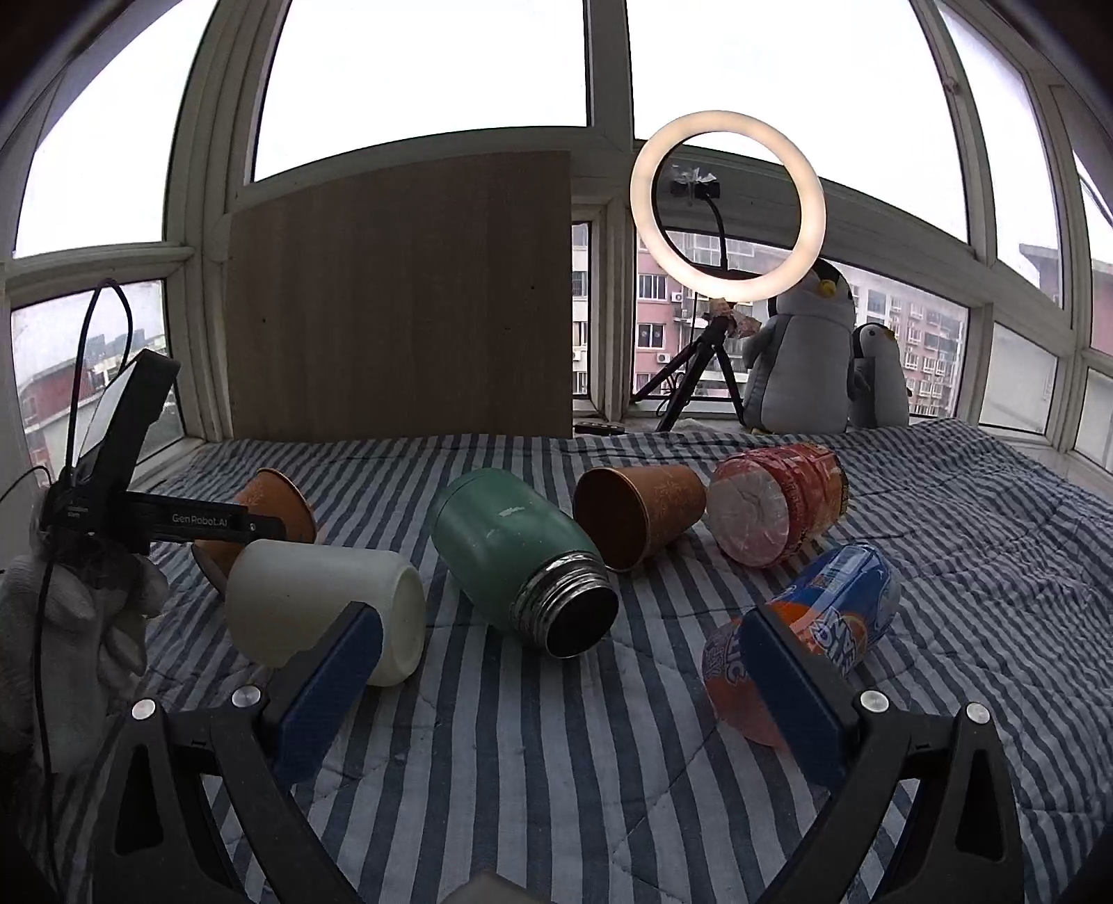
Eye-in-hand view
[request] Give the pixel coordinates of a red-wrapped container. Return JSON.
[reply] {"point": [780, 505]}
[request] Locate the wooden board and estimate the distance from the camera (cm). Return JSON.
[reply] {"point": [404, 300], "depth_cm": 51.1}
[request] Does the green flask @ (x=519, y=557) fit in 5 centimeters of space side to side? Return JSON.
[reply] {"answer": false}
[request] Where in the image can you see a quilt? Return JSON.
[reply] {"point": [557, 765]}
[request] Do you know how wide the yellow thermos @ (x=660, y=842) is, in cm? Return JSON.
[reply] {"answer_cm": null}
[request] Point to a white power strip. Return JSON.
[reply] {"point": null}
